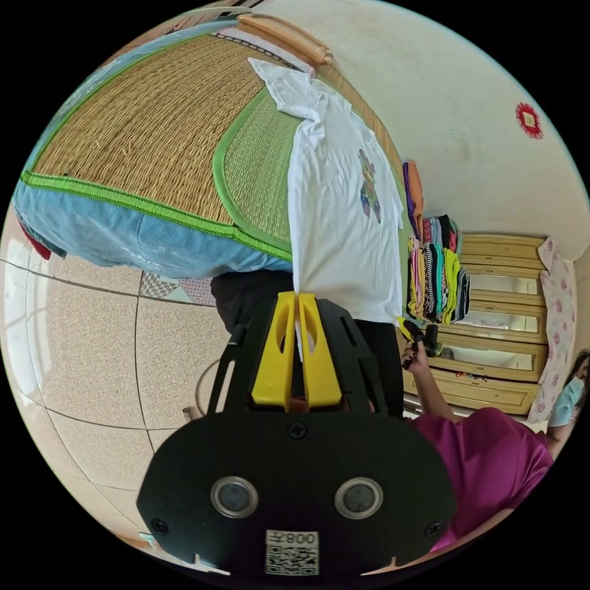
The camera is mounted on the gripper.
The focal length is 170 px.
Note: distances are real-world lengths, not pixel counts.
The spot at [277, 249] lies at a distance from the spot at [275, 260] of about 2.6 cm.
The vector from the spot at [183, 386] to the spot at [245, 381] has a length of 92.3 cm.
Measured in 3D, the distance from the spot at [343, 157] to the spot at [153, 305] is 86.5 cm.
In this photo, of the spot at [153, 305] and the spot at [245, 381], the one closer to the camera is the spot at [245, 381].
The distance from the camera to the spot at [343, 157] comes out to 36.3 cm.
